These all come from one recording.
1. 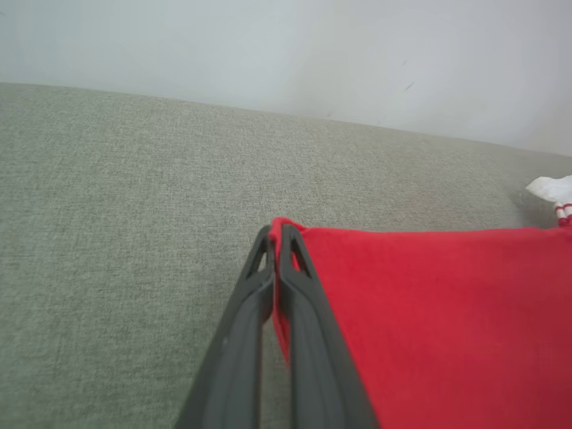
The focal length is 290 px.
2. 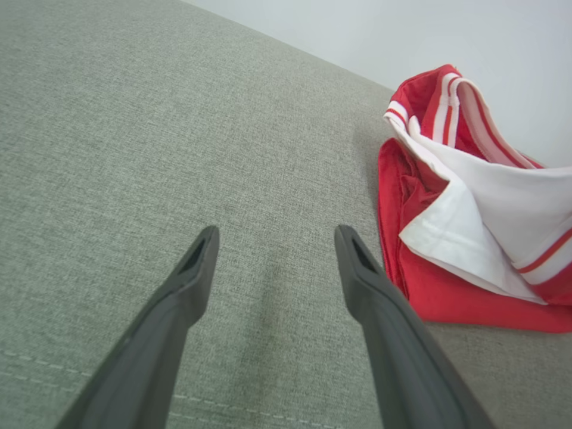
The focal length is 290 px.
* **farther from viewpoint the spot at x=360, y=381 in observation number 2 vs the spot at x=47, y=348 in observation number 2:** The spot at x=360, y=381 in observation number 2.
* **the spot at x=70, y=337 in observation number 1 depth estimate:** 3.8 inches.
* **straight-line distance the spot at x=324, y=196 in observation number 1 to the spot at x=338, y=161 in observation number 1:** 2.1 inches.
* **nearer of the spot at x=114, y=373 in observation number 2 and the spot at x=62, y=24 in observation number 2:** The spot at x=114, y=373 in observation number 2.
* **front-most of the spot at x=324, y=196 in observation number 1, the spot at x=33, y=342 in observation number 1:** The spot at x=33, y=342 in observation number 1.
